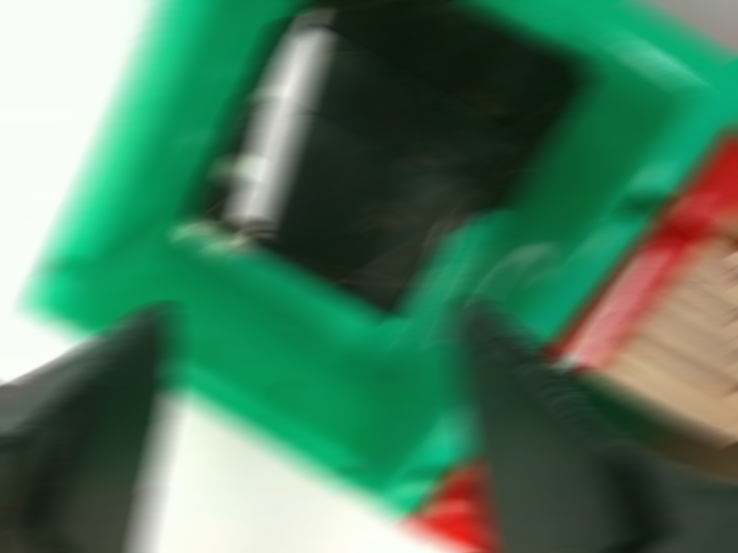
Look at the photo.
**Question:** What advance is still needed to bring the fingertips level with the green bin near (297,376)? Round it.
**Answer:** 4 centimetres.

